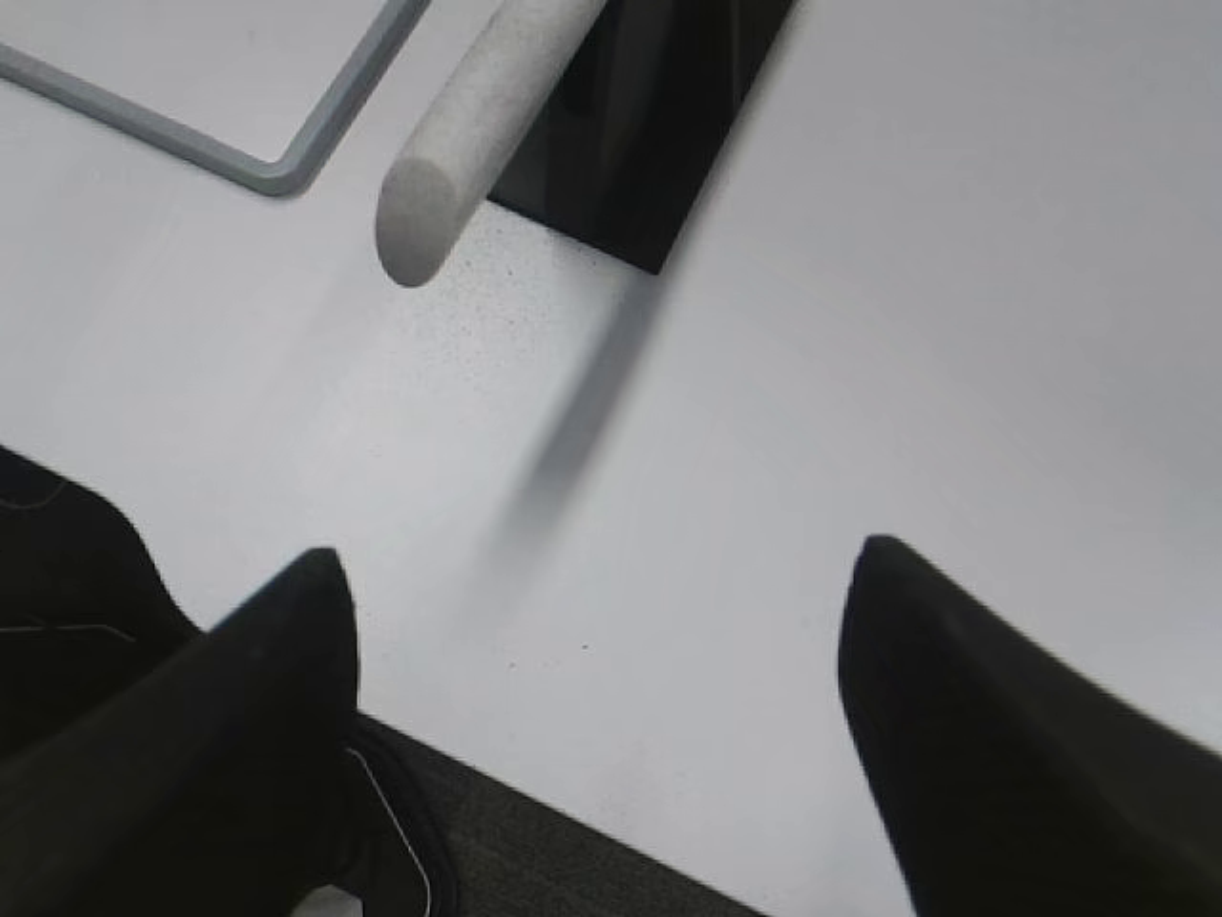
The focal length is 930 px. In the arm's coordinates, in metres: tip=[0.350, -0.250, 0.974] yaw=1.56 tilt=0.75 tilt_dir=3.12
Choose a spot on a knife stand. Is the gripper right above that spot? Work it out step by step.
Knife stand: at (659, 117)
Spot straight below the gripper: (594, 692)
Gap right in the image ~ 0.028 m
Gap up in the image ~ 0.212 m
Image right, in the arm's axes = (cos(yaw), sin(yaw)) = (cos(1.56), sin(1.56)) = (0.011, 1.000)
Image up, in the arm's axes = (-sin(yaw), cos(yaw)) = (-1.000, 0.011)
Move = gap right * image right + gap up * image up = 0.028 * (0.011, 1.000) + 0.212 * (-1.000, 0.011) = (-0.212, 0.030) m
Target = tip + move = (0.350, -0.250) + (-0.212, 0.030) = (0.138, -0.220) m
Length of the move = sqrt((-0.212)**2 + 0.030**2) = 0.214 m
Lined up (within 0.02 m)? 0.214 >= 0.02, so no
